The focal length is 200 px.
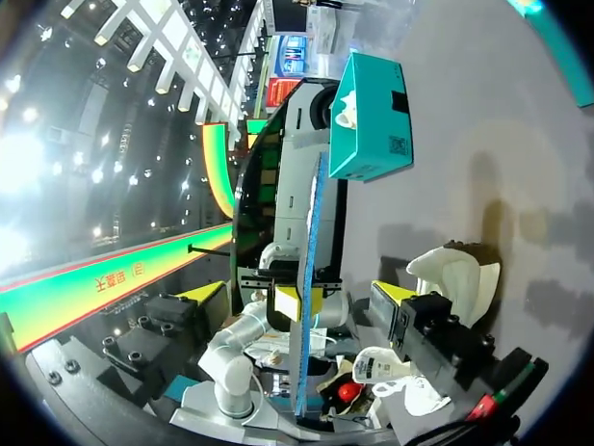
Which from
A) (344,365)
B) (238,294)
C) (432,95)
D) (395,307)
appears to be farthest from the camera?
(238,294)

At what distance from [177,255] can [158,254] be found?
0.70 metres

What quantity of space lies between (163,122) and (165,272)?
14.351 ft

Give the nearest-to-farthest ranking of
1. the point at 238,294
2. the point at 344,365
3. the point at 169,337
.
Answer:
the point at 169,337 < the point at 344,365 < the point at 238,294

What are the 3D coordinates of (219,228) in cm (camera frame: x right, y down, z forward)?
(-250.5, 20.2, 623.2)

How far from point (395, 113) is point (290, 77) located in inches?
281.20

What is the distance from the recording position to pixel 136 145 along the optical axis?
365.9 centimetres

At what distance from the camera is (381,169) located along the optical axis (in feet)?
1.64

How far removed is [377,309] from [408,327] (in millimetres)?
32

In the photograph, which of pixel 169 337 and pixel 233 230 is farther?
pixel 233 230

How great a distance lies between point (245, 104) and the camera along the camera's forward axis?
6215 mm

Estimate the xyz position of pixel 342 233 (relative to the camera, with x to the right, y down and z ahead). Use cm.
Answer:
(62.0, 14.8, 275.3)

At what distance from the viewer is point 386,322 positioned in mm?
90

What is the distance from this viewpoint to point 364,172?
1.907ft

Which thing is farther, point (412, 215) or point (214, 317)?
point (412, 215)

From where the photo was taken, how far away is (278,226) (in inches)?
107.38

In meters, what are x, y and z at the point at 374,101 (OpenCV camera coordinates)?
(0.179, -0.274, 0.381)

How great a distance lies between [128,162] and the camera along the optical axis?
11.614 ft

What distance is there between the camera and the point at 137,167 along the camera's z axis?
385.3 cm

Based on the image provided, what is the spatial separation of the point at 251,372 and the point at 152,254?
569.4 cm

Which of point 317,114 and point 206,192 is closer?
point 317,114

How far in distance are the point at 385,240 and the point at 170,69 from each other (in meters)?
6.46

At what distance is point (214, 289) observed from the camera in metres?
0.10
